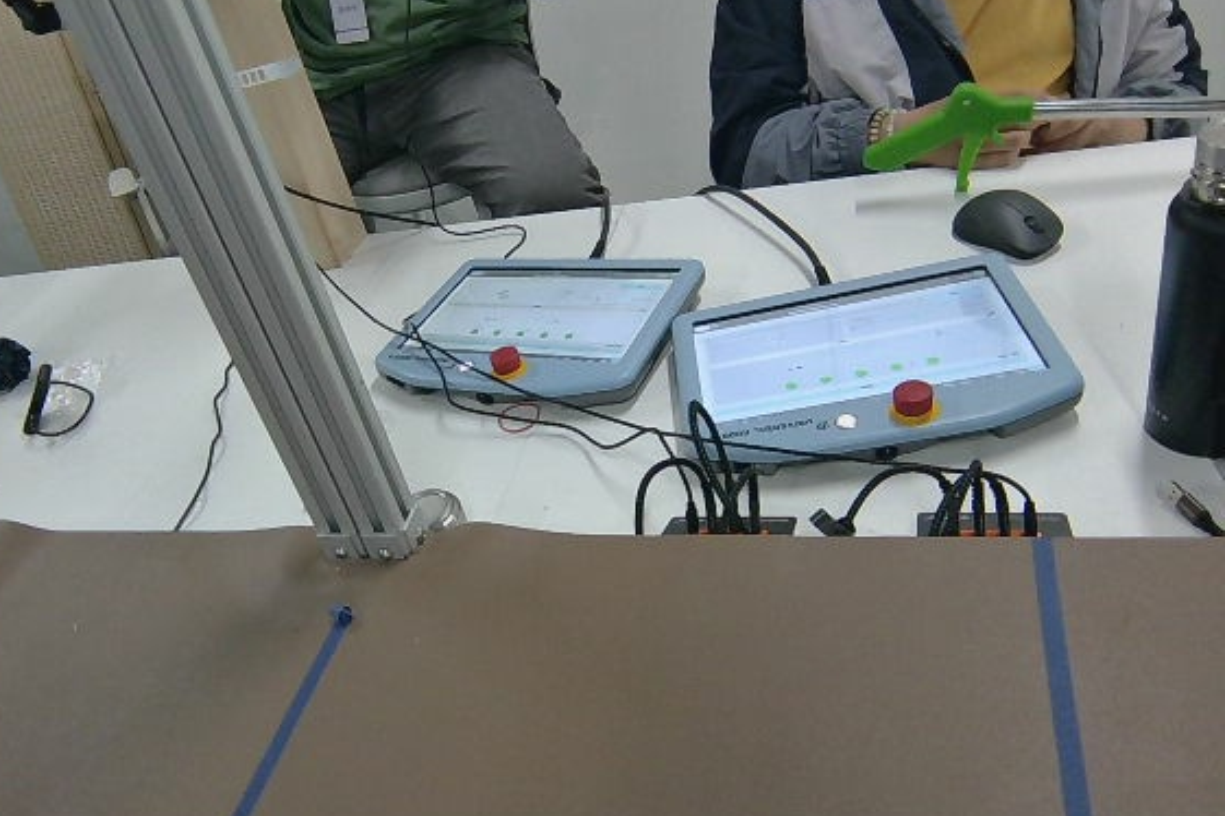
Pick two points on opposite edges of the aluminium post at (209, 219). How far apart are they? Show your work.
Physical size ≈ 6.8 cm
Opposite edges: (170, 238), (280, 185)
Size in the image = √((280 - 170)² + (238 - 185)²) = 122 px
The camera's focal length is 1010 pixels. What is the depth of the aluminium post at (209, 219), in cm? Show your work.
Depth = focal length × physical size / size in the image = 1010 × 6.8 / 122 = 56.3 cm
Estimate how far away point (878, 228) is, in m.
1.060
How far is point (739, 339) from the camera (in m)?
0.912
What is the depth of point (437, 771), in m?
0.524
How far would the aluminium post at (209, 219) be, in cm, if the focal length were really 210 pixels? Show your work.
Depth = focal length × physical size / size in the image = 210 × 6.8 / 122 = 11.7 cm
